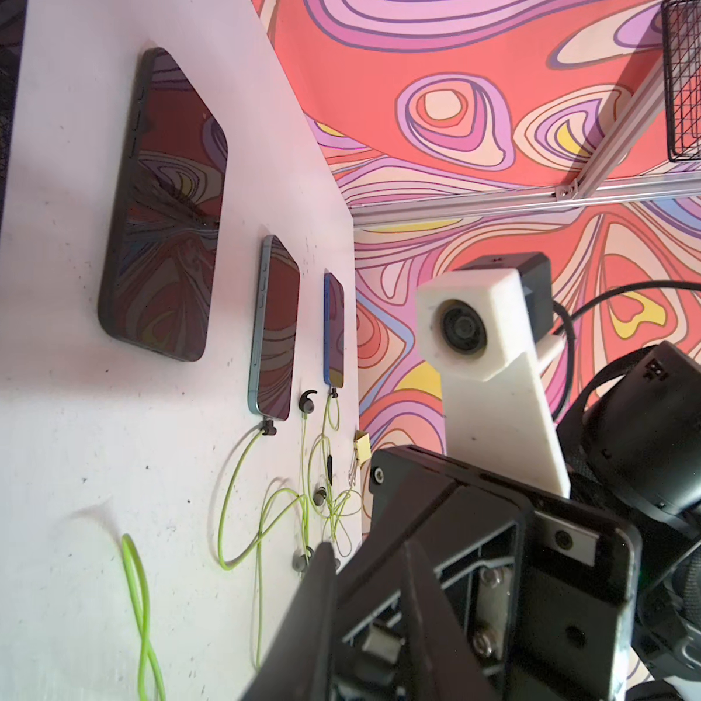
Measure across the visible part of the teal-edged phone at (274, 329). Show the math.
Actual size: about 15.0 cm
Edges: (267, 418), (282, 242)
Size in pixels = sqrt((282 - 267)^2 + (418 - 242)^2) = 177 px
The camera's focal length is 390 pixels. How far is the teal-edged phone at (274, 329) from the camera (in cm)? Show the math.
Distance = focal length * actual size / size in pixels = 390 * 15.0 / 177 = 33.1 cm
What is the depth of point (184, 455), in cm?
22.2
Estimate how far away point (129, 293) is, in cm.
18.0
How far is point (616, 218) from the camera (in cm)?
76.2
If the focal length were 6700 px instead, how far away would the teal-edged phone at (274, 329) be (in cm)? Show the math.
Distance = focal length * actual size / size in pixels = 6700 * 15.0 / 177 = 567.8 cm
